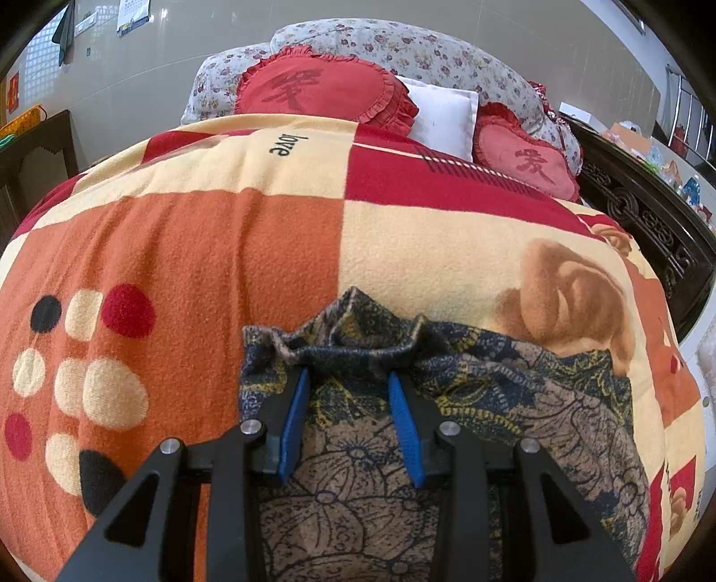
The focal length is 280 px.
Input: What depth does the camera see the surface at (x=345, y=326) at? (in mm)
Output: Roughly 113 mm from the viewpoint.
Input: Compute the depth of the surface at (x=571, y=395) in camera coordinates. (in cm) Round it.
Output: The camera is 10 cm from the surface at (x=571, y=395).
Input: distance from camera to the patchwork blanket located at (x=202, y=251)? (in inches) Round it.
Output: It's 5 in away.
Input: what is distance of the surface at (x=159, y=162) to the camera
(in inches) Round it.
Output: The surface at (x=159, y=162) sits about 7 in away.
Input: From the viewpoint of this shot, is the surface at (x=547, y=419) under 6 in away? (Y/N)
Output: Y
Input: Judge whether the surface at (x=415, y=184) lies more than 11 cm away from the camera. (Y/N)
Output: Y
